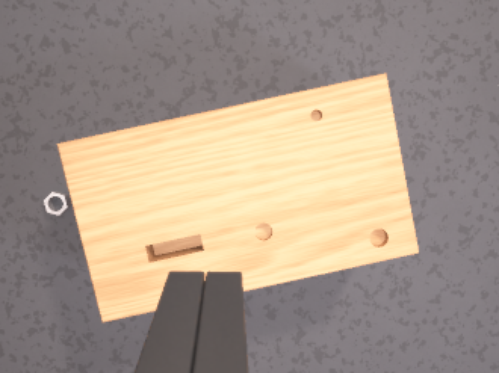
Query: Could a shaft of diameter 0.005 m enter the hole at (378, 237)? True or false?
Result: true
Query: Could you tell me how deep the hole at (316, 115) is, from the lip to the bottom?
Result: 0.003 m
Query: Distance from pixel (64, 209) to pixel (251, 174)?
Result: 0.098 m
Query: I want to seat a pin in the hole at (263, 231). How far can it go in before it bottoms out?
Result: 0.003 m
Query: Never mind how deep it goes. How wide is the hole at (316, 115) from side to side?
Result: 0.004 m
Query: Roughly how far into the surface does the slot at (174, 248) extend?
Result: 0.012 m
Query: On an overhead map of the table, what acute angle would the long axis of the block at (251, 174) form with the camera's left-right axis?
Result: 12 deg
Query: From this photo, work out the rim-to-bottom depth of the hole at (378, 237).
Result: 0.003 m
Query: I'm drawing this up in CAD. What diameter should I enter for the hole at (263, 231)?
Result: 0.006 m
